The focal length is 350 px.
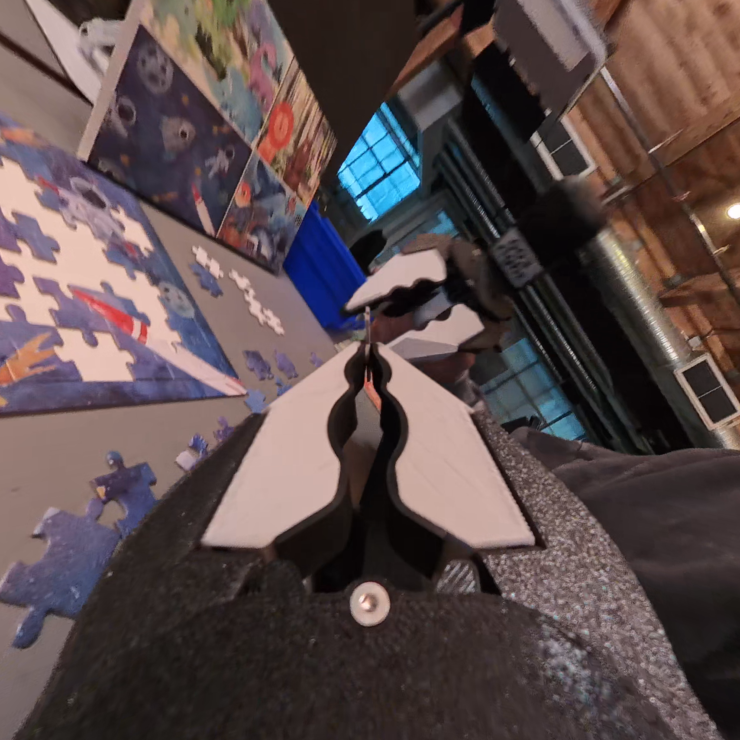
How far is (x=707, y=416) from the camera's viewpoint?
10.574 ft

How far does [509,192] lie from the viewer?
4.915 meters

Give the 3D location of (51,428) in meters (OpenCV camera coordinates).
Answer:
(-0.132, 0.024, 0.146)

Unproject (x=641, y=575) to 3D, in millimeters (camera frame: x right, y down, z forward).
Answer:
(192, 145, 239)

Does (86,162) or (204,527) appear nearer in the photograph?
(204,527)

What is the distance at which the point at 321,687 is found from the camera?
4.3 centimetres

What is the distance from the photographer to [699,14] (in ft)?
7.546

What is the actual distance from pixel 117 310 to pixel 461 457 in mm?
229

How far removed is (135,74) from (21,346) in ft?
0.817

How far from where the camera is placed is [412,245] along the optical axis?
24.1cm

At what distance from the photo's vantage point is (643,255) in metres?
3.809

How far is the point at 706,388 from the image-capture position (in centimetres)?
323.2

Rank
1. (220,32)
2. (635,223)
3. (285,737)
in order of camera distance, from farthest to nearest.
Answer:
(635,223) > (220,32) > (285,737)

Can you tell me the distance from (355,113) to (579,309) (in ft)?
16.368

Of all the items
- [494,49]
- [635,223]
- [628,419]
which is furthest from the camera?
[628,419]

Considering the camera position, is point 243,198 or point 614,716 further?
point 243,198

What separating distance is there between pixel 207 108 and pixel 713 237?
4.375 metres

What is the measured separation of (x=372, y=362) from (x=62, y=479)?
13.1cm

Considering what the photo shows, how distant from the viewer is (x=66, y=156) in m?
0.265

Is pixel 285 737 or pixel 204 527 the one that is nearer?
pixel 285 737

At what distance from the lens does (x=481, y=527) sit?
0.065m

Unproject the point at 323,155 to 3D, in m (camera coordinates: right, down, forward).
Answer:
(-0.068, -0.318, 0.529)

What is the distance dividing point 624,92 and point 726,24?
0.932m
